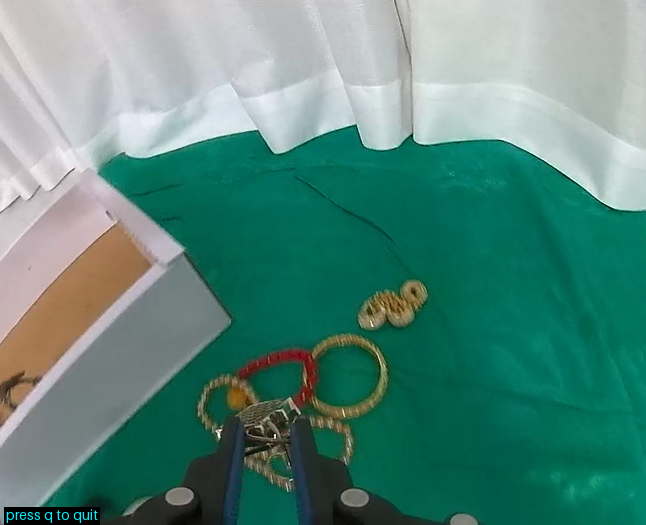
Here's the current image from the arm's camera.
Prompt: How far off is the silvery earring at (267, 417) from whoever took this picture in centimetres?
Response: 13.2

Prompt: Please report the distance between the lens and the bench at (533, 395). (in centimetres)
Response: 22.1

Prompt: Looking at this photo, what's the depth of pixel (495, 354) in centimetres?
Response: 24.8

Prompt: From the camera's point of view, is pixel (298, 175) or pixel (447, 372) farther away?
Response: pixel (298, 175)

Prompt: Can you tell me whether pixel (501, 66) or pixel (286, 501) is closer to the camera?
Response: pixel (286, 501)

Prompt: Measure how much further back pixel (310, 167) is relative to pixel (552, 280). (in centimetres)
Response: 16.9

